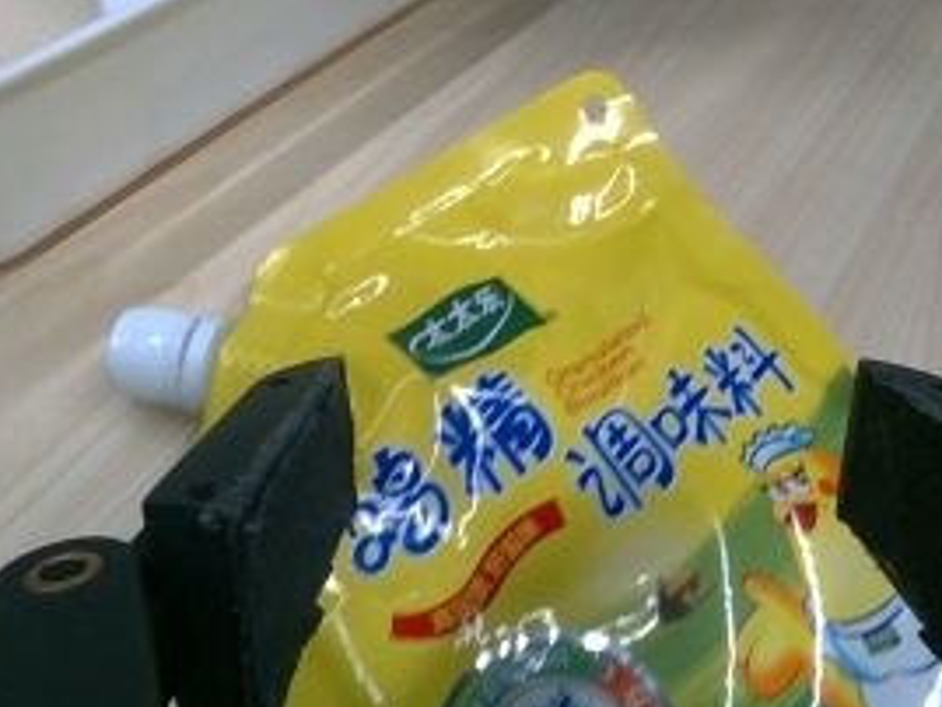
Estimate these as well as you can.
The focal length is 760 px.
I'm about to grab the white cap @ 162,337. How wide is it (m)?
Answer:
0.021 metres
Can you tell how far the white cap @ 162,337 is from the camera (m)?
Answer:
0.154 metres
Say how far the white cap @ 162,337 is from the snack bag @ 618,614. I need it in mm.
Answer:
105 millimetres
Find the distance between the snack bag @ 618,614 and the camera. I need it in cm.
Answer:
14.1 centimetres
